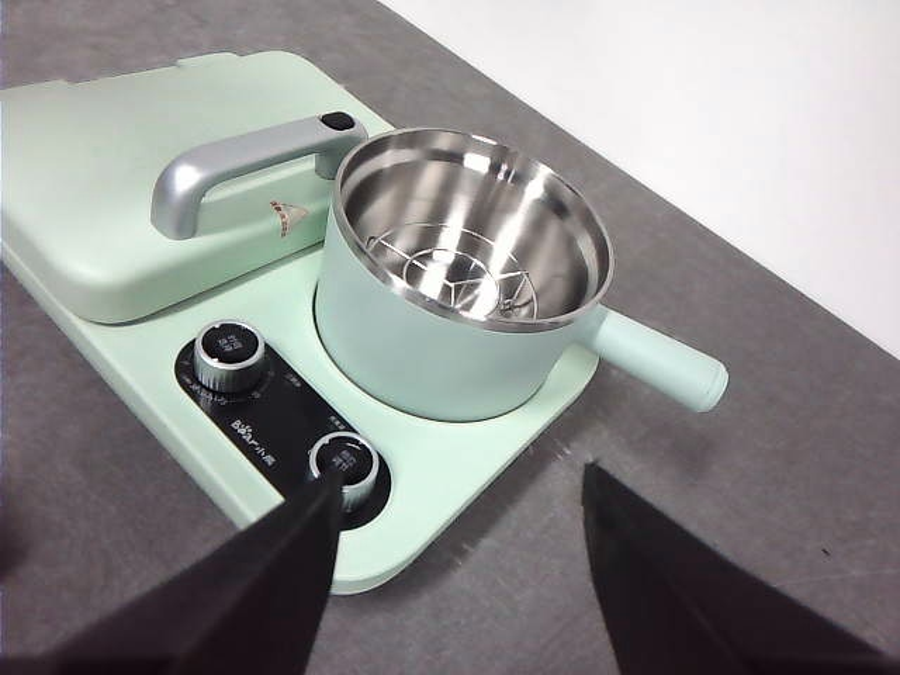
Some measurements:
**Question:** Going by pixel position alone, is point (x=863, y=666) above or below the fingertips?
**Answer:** Point (x=863, y=666) appears below the fingertips in the picture.

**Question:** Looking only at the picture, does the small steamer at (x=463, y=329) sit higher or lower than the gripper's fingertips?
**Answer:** The small steamer at (x=463, y=329) is higher in the picture.

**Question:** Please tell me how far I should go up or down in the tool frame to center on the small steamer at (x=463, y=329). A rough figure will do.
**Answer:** Move the gripper 3 cm down.

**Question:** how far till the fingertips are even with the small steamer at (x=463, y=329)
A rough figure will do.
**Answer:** I'd say 17 cm.

